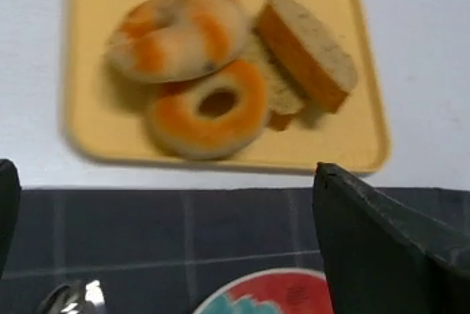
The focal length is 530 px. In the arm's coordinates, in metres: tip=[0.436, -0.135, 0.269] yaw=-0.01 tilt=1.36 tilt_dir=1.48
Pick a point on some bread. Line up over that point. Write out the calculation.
Bread: at (302, 42)
Going straight down, the gripper lands at: (42, 288)
Offset right in the image ≈ 0.183 m
Offset up in the image ≈ 0.204 m
Image right, in the arm's axes = (cos(yaw), sin(yaw)) = (cos(-0.01), sin(-0.01)) = (1.000, -0.010)
Image up, in the arm's axes = (-sin(yaw), cos(yaw)) = (0.010, 1.000)
Move = offset right × image right + offset up × image up = 0.183 × (1.000, -0.010) + 0.204 × (0.010, 1.000) = (0.185, 0.202) m
Goal = tip + move = (0.436, -0.135) + (0.185, 0.202) = (0.621, 0.067) m
Length of the move = √(0.185² + 0.202²) = 0.274 m
Lined up already (within 0.02 m)? 0.274 ≥ 0.02, so no
